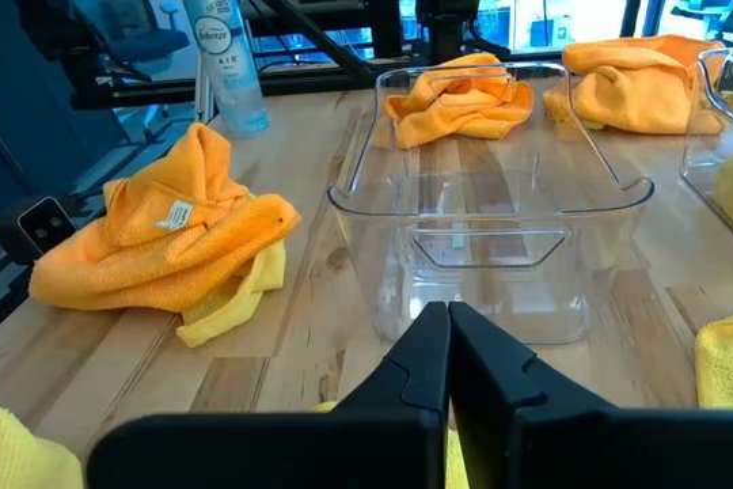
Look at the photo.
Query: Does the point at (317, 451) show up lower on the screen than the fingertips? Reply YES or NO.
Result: YES.
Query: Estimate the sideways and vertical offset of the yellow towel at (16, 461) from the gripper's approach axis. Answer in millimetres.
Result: Go 177 millimetres to the left and 96 millimetres down.
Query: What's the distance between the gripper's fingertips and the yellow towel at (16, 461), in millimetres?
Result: Estimated at 207 millimetres.
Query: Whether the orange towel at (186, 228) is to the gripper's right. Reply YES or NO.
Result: NO
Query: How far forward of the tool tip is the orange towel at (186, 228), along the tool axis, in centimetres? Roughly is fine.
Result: Roughly 21 centimetres ahead of the tips.
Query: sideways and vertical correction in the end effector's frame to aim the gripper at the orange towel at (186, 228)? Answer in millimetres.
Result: Aligning the claw with the orange towel at (186, 228) in the gripper's own frame takes 169 millimetres to the left and 44 millimetres down.
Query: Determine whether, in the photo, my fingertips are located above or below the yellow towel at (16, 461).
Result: In the photo, the fingertips are above the yellow towel at (16, 461).
